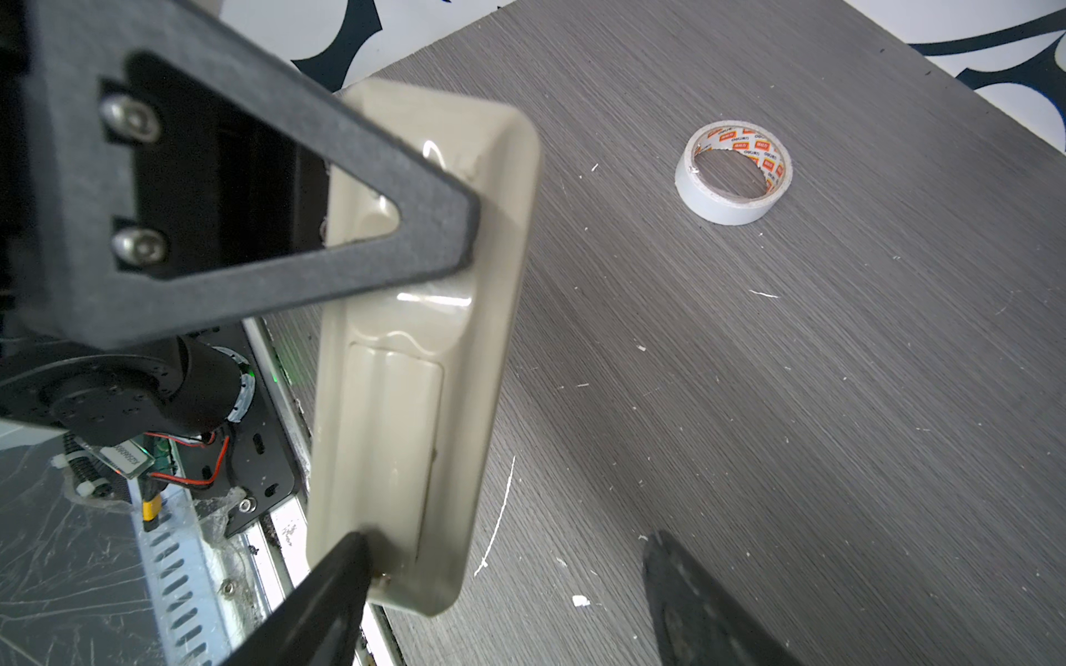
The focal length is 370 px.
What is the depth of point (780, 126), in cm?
37.6
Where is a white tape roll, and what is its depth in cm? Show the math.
Location: (719, 206)
Endpoints: (694, 212), (768, 132)
Size in pixels = sqrt((768 - 694)^2 + (212 - 132)^2) = 109 px
Physical size: about 9.8 cm
Distance = focal length * physical size / size in pixels = 370 * 9.8 / 109 = 33.3 cm
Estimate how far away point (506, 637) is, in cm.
24.8
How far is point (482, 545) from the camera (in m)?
0.266
